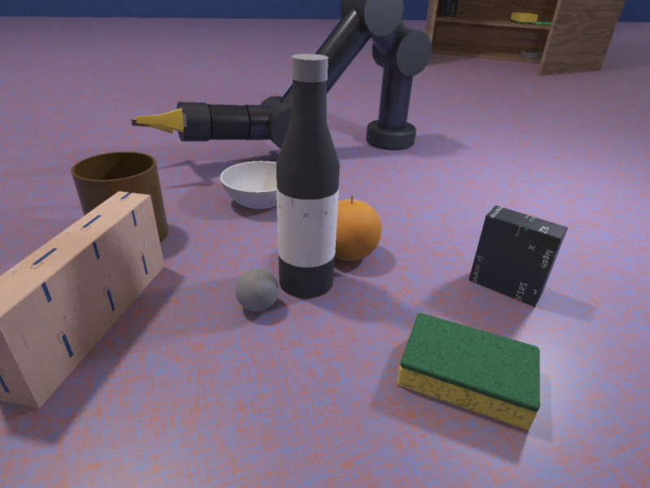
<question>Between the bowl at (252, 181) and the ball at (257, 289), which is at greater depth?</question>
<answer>the bowl</answer>
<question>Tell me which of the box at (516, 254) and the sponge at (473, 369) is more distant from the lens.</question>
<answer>the box</answer>
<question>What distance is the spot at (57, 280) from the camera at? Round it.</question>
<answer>33 cm</answer>
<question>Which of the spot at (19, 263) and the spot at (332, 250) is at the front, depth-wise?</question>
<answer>the spot at (19, 263)</answer>
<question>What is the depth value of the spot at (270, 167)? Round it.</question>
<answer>66 cm</answer>
